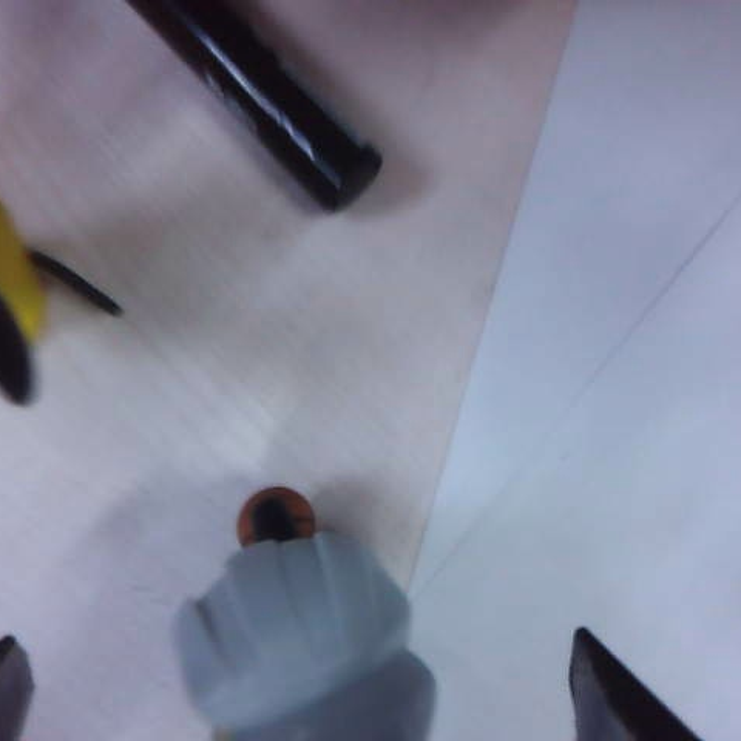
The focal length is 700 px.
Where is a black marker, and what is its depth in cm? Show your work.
Location: (210, 37)
Edge pixels: (232, 108), (278, 62)
Size in pixels = sqrt((278 - 232)^2 + (108 - 62)^2) = 65 px
Physical size: about 1.4 cm
Depth = focal length * physical size / size in pixels = 700 * 1.4 / 65 = 15.1 cm
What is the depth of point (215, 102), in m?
0.169
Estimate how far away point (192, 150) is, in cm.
16.7
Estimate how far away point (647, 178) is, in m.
0.171
